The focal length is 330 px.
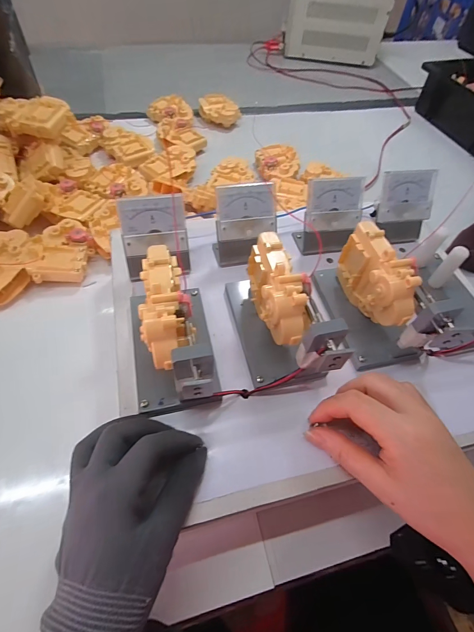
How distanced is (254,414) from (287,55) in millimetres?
1060

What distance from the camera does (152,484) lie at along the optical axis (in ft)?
0.709

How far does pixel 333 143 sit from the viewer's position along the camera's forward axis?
2.213 feet

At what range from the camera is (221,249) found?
361mm

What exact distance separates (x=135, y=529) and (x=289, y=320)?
0.173 m

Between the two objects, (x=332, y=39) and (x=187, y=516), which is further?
(x=332, y=39)

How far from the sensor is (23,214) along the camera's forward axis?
0.431 m

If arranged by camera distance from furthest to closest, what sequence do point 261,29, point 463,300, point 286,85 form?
point 261,29 > point 286,85 > point 463,300

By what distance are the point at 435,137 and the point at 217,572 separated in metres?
0.912

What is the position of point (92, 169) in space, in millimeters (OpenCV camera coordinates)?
(-227, -231, 517)

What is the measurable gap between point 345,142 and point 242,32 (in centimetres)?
97.9

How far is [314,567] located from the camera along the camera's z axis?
27.8cm

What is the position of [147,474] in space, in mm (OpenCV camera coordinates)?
(-59, 104, 218)

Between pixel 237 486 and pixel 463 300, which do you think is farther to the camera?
pixel 463 300

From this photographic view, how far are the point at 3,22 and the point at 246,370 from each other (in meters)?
0.537

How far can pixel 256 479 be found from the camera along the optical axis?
25.4 centimetres

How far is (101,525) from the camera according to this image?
7.68 inches

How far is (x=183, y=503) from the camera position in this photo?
225 millimetres

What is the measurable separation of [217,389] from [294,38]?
104.2 centimetres

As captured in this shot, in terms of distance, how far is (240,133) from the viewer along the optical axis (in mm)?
669

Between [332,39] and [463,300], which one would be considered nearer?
[463,300]

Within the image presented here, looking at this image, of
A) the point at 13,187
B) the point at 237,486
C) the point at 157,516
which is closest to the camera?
the point at 157,516

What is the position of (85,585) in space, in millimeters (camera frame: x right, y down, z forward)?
(-83, 148, 181)
